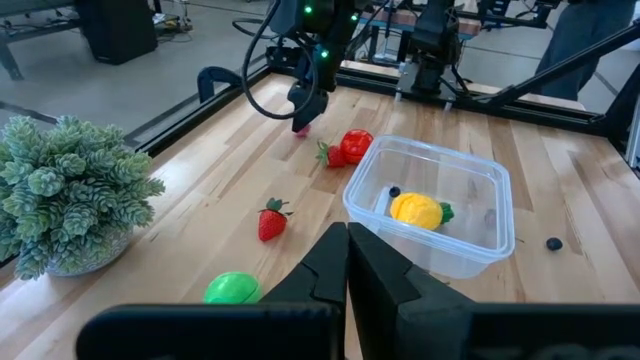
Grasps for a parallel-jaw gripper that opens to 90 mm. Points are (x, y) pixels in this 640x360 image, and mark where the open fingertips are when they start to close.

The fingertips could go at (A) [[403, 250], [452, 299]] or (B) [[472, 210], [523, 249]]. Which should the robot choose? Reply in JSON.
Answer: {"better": "B", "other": "finger_hits_object"}

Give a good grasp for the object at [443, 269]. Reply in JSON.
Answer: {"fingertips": [[475, 208], [516, 221]]}

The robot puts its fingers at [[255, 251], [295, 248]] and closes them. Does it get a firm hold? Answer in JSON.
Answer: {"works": false, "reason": "misses"}

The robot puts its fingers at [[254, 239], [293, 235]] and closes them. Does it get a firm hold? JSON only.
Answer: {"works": false, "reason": "slips"}

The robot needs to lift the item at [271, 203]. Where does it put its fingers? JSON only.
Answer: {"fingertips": [[251, 223], [295, 223]]}

